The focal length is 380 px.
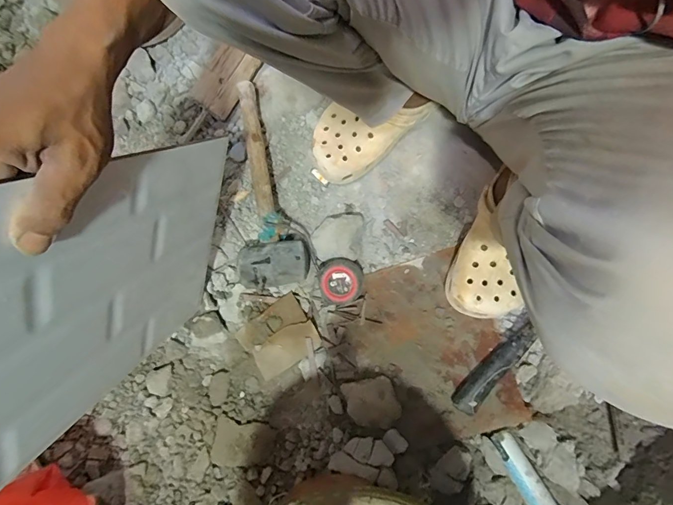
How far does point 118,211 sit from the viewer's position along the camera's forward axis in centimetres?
29.9

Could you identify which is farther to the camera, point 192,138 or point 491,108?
point 192,138

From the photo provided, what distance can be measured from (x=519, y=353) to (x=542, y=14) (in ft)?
1.283

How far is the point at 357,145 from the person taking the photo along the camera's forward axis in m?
0.524

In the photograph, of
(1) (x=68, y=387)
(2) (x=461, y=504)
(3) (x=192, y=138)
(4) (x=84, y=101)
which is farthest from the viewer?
(3) (x=192, y=138)

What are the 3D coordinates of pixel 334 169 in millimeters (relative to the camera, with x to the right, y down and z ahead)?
(-3, -118, 525)

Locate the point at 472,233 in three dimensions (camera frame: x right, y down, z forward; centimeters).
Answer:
(18.2, -2.6, 50.7)

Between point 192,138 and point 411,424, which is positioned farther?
point 192,138

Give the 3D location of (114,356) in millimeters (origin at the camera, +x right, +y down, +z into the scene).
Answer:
(-217, 101, 375)

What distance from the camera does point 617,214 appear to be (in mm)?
139

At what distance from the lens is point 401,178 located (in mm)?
562

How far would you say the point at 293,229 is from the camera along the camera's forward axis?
1.913 ft

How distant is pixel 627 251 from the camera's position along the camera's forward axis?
13.1 cm

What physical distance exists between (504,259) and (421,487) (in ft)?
1.027

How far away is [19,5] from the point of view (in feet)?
2.030

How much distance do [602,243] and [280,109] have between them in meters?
0.535

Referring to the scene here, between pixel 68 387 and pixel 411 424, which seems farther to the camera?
pixel 411 424

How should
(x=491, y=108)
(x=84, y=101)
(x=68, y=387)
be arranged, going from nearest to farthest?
(x=84, y=101) → (x=68, y=387) → (x=491, y=108)

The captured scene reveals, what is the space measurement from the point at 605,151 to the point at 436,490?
0.484 metres

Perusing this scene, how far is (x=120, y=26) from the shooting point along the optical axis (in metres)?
0.239

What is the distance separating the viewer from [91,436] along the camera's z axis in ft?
1.646

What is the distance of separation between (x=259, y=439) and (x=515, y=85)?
51.5 cm

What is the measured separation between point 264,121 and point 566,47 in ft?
1.381
